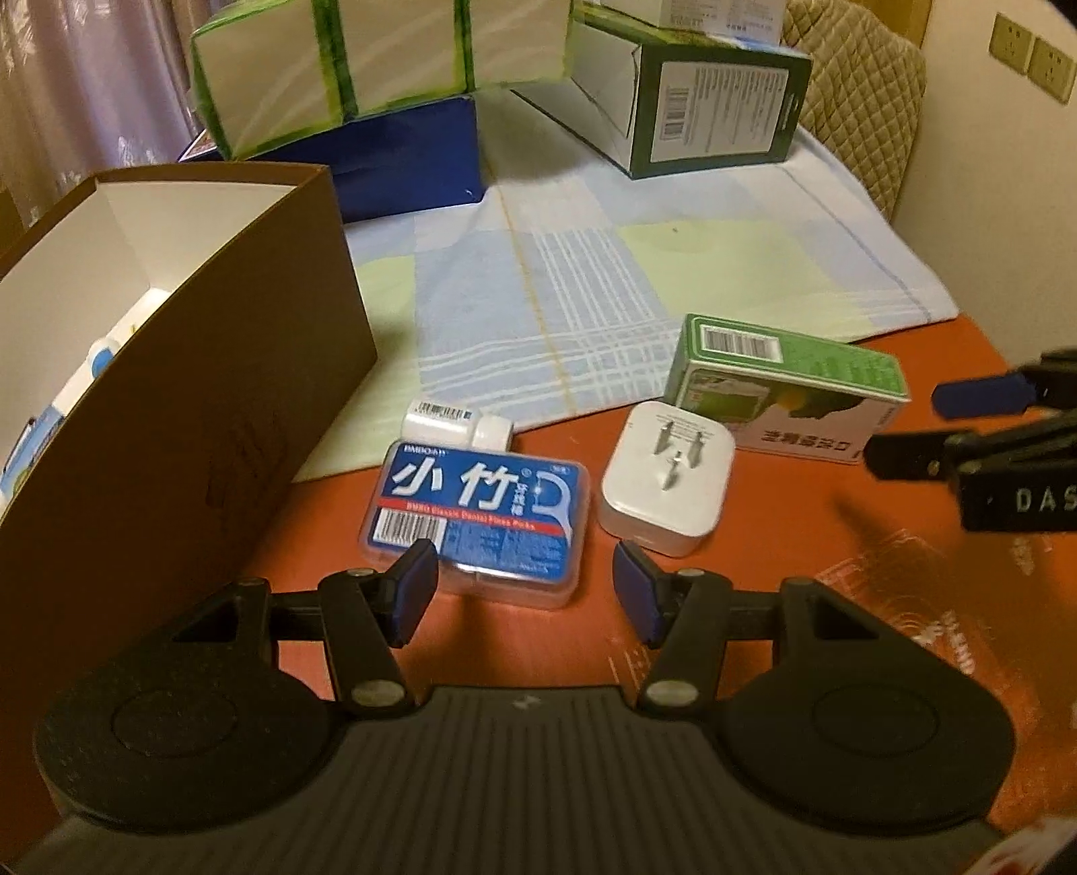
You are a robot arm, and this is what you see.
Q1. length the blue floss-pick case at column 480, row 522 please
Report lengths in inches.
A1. Probably 3.2 in.

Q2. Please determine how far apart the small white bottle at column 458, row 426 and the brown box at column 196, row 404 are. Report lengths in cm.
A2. ~10.8 cm

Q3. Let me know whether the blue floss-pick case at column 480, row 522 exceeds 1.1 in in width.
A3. Yes.

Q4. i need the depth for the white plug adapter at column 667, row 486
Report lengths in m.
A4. Roughly 0.193 m.

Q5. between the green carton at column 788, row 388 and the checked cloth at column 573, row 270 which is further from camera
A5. My answer is the checked cloth.

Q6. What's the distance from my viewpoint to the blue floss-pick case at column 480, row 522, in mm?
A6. Depth: 182 mm.

